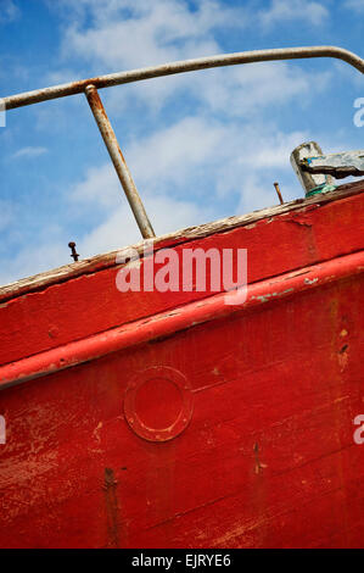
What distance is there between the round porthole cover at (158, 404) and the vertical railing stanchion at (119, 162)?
89 cm
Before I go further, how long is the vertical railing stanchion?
60 cm
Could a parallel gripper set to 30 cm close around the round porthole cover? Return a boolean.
true
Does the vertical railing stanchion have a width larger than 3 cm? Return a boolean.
true
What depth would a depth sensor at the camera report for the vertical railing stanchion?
187 cm
